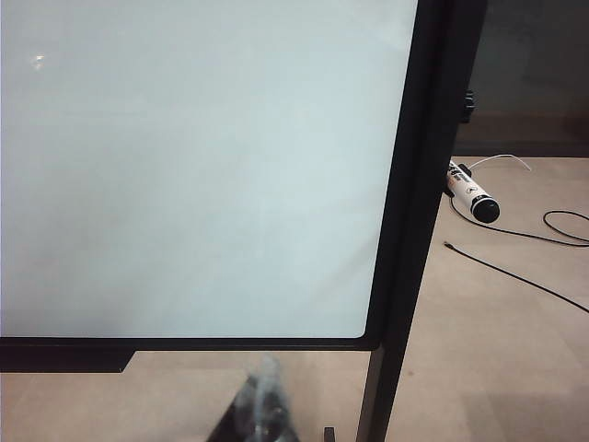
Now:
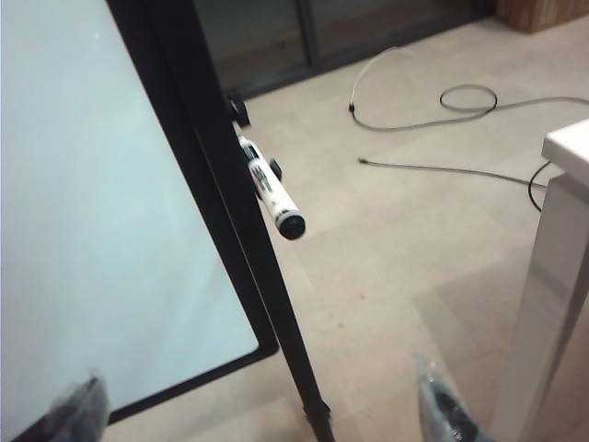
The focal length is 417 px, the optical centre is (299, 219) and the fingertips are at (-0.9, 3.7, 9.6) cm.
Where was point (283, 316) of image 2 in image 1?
[400, 320]
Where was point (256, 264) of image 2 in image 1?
[407, 252]
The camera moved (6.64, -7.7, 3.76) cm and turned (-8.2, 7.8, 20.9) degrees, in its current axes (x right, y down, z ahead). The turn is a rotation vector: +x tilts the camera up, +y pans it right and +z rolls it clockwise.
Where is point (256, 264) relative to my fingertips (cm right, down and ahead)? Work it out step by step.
In image 1: (407, 252)
Lens distortion: small
Corrected for the turn = (407, 252) rotated by (8.2, -7.8, -20.9) degrees = (343, 164)
Parallax in y = 164 − 264 = -100 px
Pixels from centre = 164 − 219 = -55 px
Depth = (focal length × move down − pixels from centre × move ahead) ÷ parallax = (417 × (-7.7) − (-55) × 3.76) ÷ (-100) = (-3210.9 − (-206.8)) ÷ (-100) = -3004.1 ÷ (-100) = 30.0 cm
Right of the camera = (x − centre x) × depth ÷ focal length = (256 − 299) × 30.0 ÷ 417 = -3.1 cm
Down from the camera = (y − centre y) × depth ÷ focal length = (264 − 219) × 30.0 ÷ 417 = 3.2 cm
From the fingertips = (right, down, depth) − fingertips = (-3.1, 3.2, 30.0) − (-0.9, 3.7, 9.6) = (-2.2, -0.5, 20.4) cm
Is that point where the fingertips would close? no
